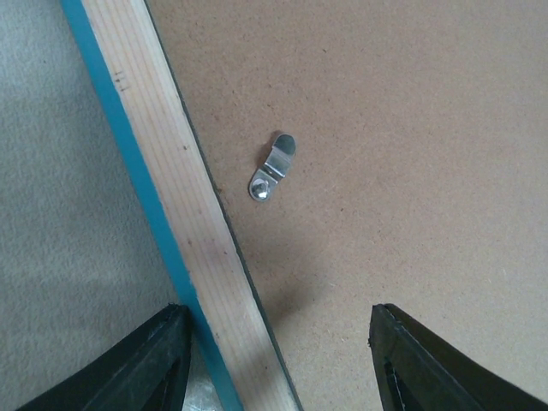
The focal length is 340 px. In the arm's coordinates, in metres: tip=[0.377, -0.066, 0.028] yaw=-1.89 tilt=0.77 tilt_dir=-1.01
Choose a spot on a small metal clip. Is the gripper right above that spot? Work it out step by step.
Small metal clip: pixel (276, 166)
Going straight down, the gripper lands at: (251, 314)
Error right in the picture ≈ 0.009 m
Error up in the picture ≈ 0.050 m
Picture right, in the arm's axes = (cos(yaw), sin(yaw)) = (cos(-1.89), sin(-1.89)) = (-0.314, -0.949)
Picture up, in the arm's axes = (-sin(yaw), cos(yaw)) = (0.949, -0.314)
Move = error right × picture right + error up × picture up = 0.009 × (-0.314, -0.949) + 0.050 × (0.949, -0.314) = (0.045, -0.024) m
New position = tip + move = (0.377, -0.066) + (0.045, -0.024) = (0.422, -0.090) m
Distance to move = √(0.045² + (-0.024)²) = 0.051 m
Lined up (within 0.02 m)? 0.051 ≥ 0.02, so no
